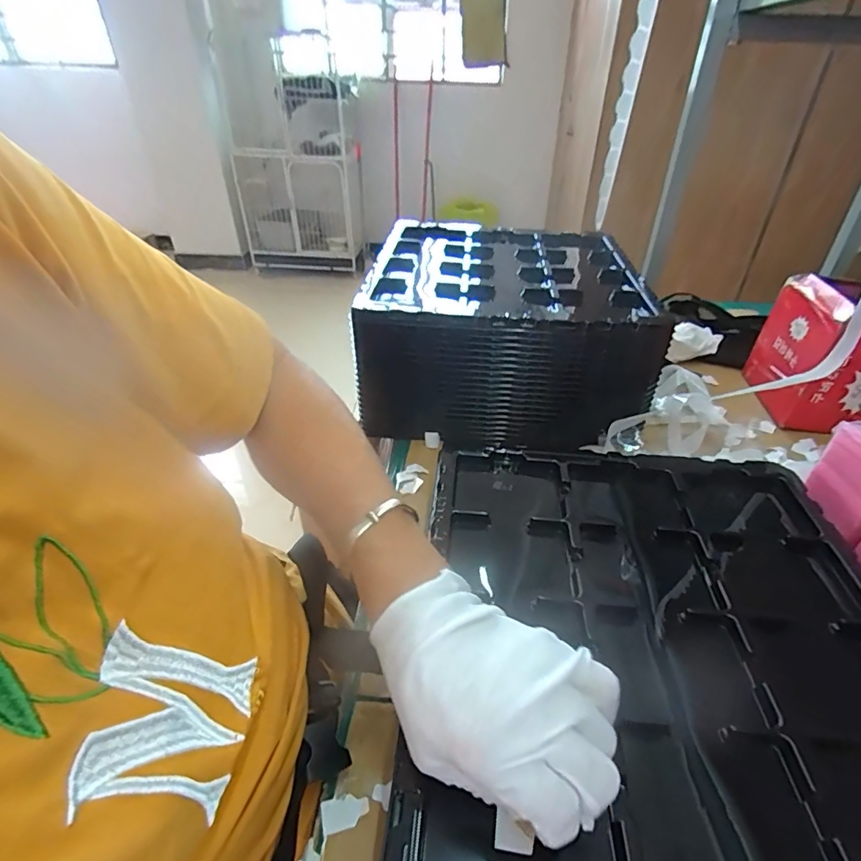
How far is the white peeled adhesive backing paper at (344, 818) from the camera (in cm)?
29.2
